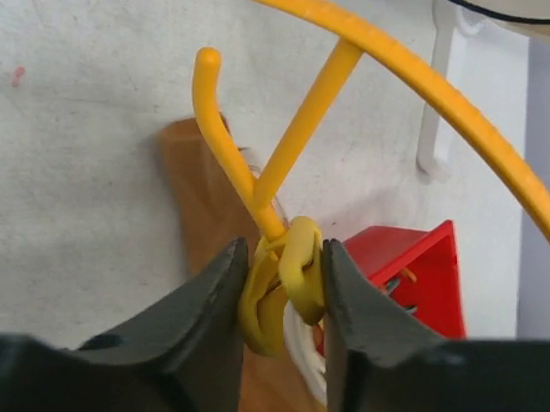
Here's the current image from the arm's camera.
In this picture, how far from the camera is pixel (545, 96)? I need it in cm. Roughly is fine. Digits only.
72
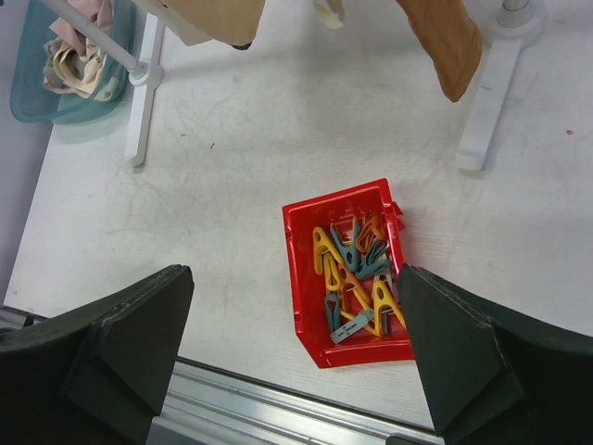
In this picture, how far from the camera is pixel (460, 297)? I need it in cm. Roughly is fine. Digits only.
10
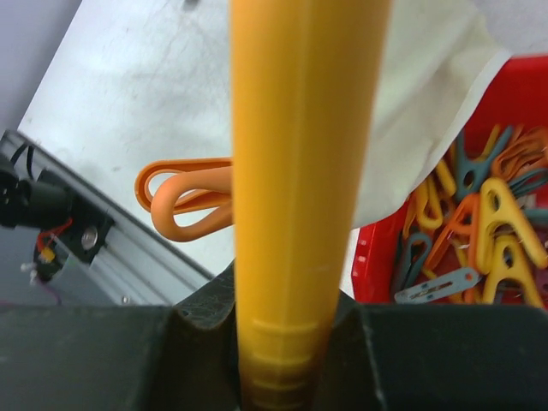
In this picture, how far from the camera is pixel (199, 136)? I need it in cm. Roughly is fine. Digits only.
40
